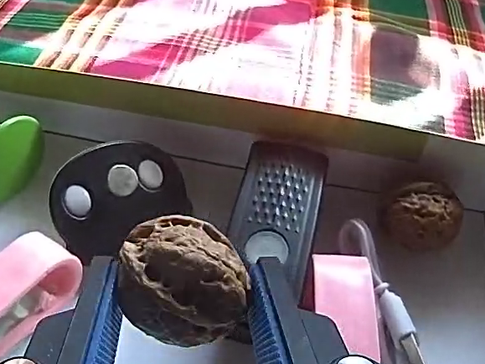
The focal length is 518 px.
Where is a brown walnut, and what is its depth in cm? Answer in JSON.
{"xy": [183, 289], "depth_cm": 10.6}
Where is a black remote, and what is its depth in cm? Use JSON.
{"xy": [281, 205], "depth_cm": 15.6}
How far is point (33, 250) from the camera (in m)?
0.15
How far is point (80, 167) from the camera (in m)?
0.17
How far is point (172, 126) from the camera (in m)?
0.19
